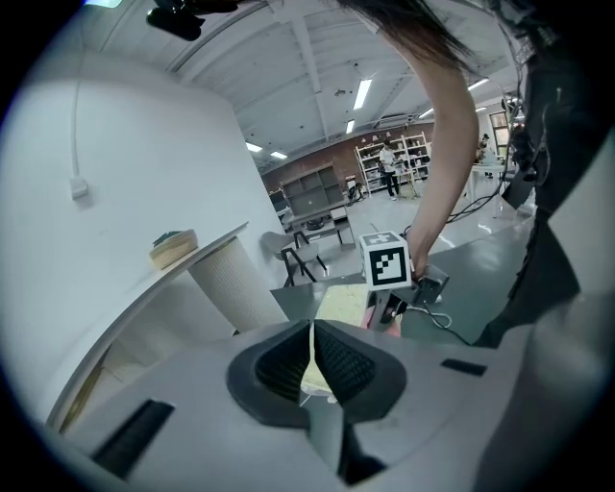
How far is the seat seen at 341,302 from where the picture was taken, in feet?
About 1.5ft
Estimate the distance that separates the seat seen at 341,302 and the surface at 337,196. [feet]
About 6.6ft
Estimate, in the real 3D scene, the distance from the surface at 311,135 to the surface at 343,115. [feet]
About 4.1ft
How far does the camera sit from the surface at 336,308, in feet?
About 1.4ft
What depth would a depth sensor at the camera report for the surface at 337,196, in feet?
About 7.1ft
What's the camera depth reading for the surface at 311,135, in feet?
About 13.5ft
